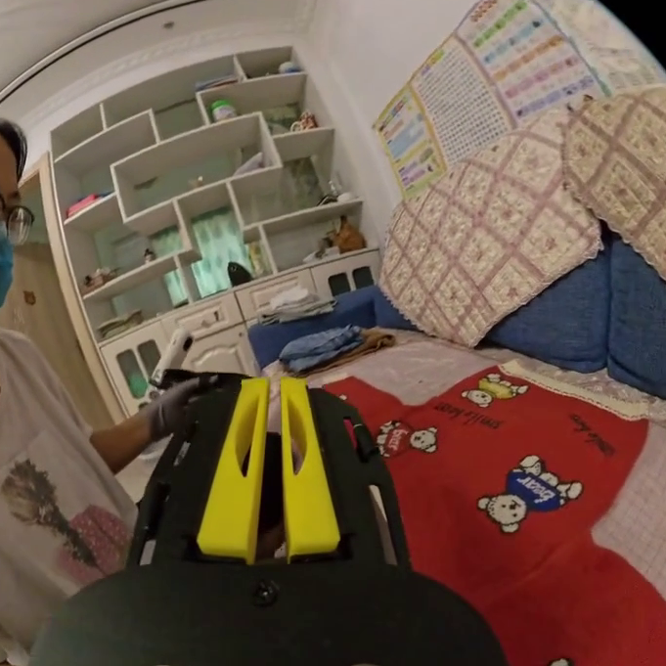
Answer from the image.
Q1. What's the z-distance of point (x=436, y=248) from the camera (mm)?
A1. 1034 mm.

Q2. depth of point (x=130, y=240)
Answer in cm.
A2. 208.4 cm.

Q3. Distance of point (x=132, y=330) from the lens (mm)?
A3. 1647 mm.

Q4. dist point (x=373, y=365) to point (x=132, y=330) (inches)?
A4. 68.3 in.

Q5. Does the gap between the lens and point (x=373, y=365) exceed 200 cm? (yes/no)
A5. No.

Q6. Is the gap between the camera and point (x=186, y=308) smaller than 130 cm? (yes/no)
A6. No.

